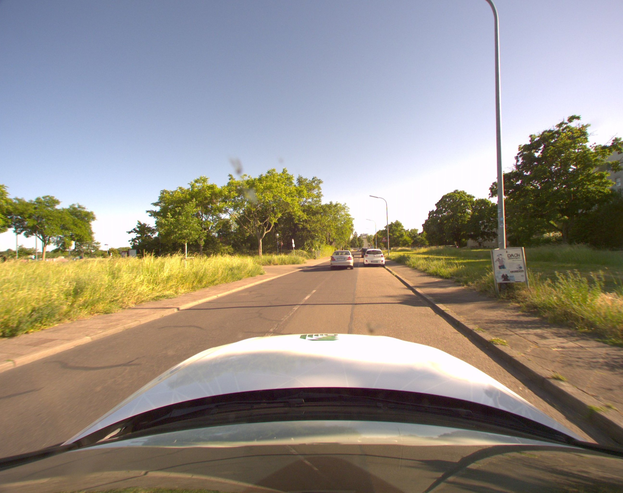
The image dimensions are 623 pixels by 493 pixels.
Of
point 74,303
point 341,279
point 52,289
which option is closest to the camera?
point 74,303

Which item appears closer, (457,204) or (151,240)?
(151,240)

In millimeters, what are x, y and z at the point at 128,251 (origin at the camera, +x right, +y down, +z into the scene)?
(-29064, 1046, 36132)

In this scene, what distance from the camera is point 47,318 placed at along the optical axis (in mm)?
5062

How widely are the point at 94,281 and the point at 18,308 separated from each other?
7.35ft

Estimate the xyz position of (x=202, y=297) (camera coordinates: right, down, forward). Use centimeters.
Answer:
(-405, 186, 836)

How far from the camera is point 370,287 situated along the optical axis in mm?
9182

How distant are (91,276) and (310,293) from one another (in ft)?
21.8

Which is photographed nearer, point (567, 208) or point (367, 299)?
point (367, 299)

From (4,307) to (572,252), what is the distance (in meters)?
23.2

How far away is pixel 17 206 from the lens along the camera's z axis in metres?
23.4

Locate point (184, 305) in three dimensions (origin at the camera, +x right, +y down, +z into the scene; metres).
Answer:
(-4.06, 1.83, 7.21)

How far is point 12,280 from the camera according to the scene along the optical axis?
617cm

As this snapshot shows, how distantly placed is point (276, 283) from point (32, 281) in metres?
7.92

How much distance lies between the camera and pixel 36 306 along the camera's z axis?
5.39 meters

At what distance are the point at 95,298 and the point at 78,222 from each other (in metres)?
30.7

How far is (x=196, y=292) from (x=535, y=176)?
2793 cm

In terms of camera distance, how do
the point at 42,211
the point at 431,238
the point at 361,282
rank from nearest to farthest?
the point at 361,282 < the point at 42,211 < the point at 431,238

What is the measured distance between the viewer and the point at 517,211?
22214 millimetres

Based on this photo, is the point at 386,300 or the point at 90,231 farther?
the point at 90,231

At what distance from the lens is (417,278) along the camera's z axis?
11.7m

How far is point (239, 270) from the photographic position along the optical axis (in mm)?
13801

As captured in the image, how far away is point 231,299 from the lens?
26.2 feet
